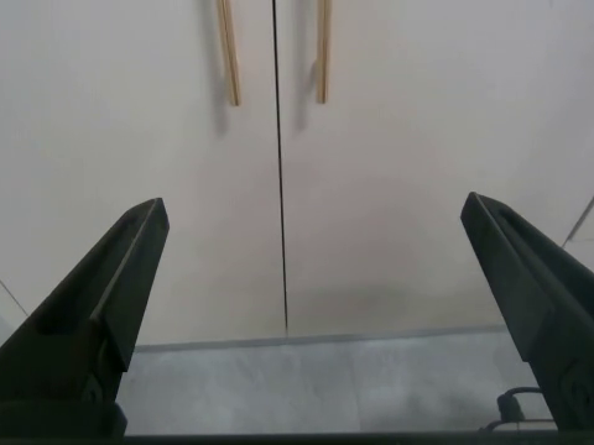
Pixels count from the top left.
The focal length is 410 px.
Where along the depth axis is the spot at (443, 106), counting from the camera, in millimetres? A rough figure will do. Return JSON. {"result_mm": 391}
What depth does the camera see the spot at (129, 187) at, in millimetres? A rough figure will do. Return JSON. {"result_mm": 433}
How far does the camera sit from the spot at (303, 62), in millimetres? A rough figure will do. Return JSON. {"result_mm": 350}
